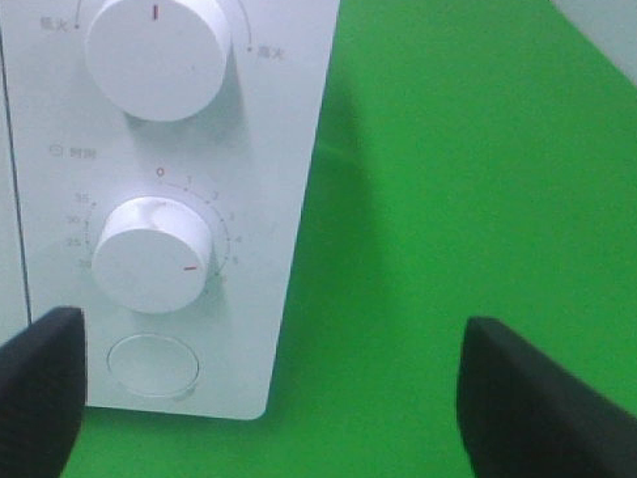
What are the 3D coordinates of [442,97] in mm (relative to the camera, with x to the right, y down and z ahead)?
(117, -133, 615)

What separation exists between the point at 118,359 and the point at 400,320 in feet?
0.561

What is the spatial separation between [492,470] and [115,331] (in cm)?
16.7

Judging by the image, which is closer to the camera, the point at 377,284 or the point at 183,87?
the point at 183,87

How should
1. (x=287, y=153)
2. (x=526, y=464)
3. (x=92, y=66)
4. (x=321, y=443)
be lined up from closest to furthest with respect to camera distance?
1. (x=526, y=464)
2. (x=92, y=66)
3. (x=287, y=153)
4. (x=321, y=443)

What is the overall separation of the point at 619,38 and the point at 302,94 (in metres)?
0.648

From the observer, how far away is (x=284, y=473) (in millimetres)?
284

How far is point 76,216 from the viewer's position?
8.39 inches

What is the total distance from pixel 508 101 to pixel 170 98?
51.7 cm

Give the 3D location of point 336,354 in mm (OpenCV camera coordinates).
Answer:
(9, 59, 343)

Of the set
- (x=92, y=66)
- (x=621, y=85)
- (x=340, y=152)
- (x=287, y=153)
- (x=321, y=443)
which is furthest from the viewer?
(x=621, y=85)

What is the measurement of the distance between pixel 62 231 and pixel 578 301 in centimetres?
31.9

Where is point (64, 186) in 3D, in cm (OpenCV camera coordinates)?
(-8.2, -1.7, 20.6)

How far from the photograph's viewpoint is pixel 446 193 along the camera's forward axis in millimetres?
487

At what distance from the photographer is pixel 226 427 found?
0.968 ft

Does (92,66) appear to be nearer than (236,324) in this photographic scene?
Yes

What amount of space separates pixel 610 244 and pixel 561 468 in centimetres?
41.6

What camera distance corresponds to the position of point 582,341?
0.390 m

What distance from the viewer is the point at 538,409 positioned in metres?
0.101

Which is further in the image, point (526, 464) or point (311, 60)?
point (311, 60)

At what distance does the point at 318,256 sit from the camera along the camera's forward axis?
1.323 ft

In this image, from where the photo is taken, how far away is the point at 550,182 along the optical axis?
524 mm

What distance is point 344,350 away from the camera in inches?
13.64
